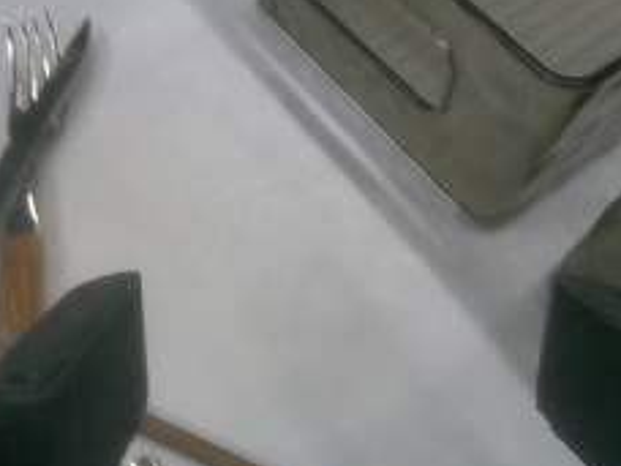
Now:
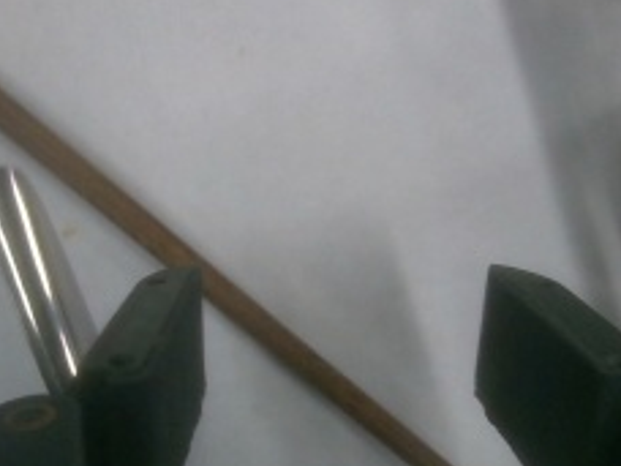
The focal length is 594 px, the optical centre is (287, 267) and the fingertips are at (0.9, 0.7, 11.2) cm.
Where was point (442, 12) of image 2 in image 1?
[389, 278]
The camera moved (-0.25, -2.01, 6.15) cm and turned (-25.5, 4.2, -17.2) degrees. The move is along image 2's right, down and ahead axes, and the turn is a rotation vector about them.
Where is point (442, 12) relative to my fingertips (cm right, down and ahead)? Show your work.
In image 1: (389, 278)
Lens distortion: small
Corrected for the turn = (389, 278) rotated by (25.5, -4.2, 17.2) degrees = (385, 30)
Disparity in x = 385 - 442 = -57 px
Pixels from centre = 385 - 287 = 98 px
Depth = (focal length * move right - pixels from centre * move ahead) / disparity = (594 * (-0.25) - 98 * 6.15) / (-57) = (-148.5 - 602.7) / (-57) = -751.2 / (-57) = 13.2 cm
Right of the camera = (x - centre x) * depth / focal length = (442 - 287) * 13.2 / 594 = 3.4 cm
Down from the camera = (y - centre y) * depth / focal length = (12 - 267) * 13.2 / 594 = -5.7 cm
Offset = (right, down, depth) - fingertips = (3.4, -5.7, 13.2) - (0.9, 0.7, 11.2) = (2.5, -6.4, 2.0) cm
If I closed now, would that point be between the fingertips? no
